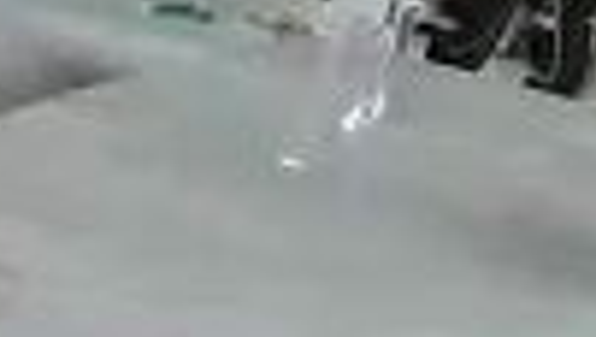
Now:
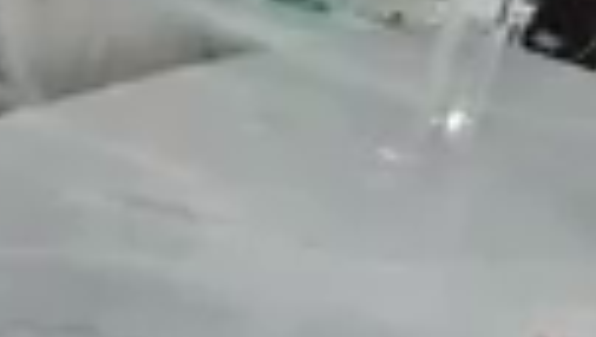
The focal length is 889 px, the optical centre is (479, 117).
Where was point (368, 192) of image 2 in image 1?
[214, 230]
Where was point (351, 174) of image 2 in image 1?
[196, 212]
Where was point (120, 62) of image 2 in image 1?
out of view
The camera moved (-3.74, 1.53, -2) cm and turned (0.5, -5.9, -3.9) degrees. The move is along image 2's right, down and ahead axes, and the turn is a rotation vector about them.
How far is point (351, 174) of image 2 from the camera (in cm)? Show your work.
In image 1: (196, 212)
Lens distortion: too large to triangulate
Depth ≈ 54.6 cm
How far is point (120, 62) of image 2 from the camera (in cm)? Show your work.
In image 1: out of view, so can't triangulate
Depth ≈ 103.1 cm
